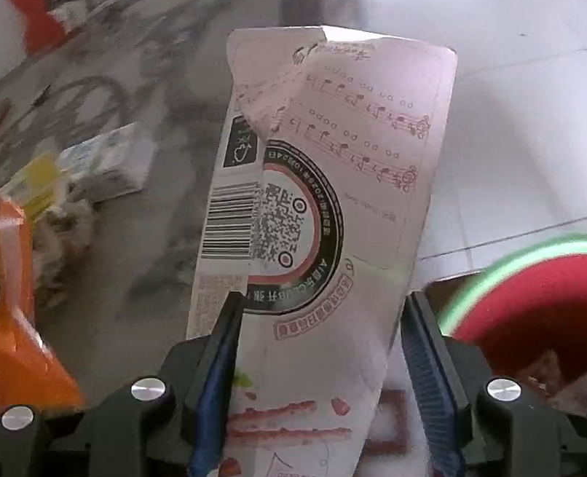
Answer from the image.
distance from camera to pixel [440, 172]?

Maybe 114.5 centimetres.

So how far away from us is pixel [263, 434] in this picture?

Estimated at 9.6 centimetres.

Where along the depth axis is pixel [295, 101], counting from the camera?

Around 11.7 centimetres.

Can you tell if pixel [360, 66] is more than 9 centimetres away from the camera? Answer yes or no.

yes

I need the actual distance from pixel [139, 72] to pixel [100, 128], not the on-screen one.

That's roughly 9.0 centimetres.

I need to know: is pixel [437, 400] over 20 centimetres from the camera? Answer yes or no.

no

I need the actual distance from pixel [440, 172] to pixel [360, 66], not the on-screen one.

approx 110.1 centimetres

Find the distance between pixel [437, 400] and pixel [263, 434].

4.0 centimetres or so.

